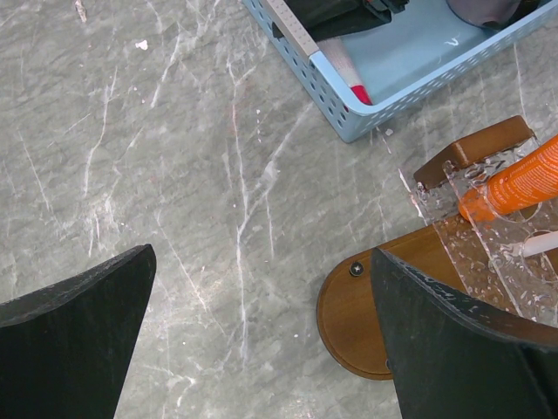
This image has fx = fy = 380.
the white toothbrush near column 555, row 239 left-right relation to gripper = right
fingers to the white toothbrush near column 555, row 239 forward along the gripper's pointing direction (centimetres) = 5
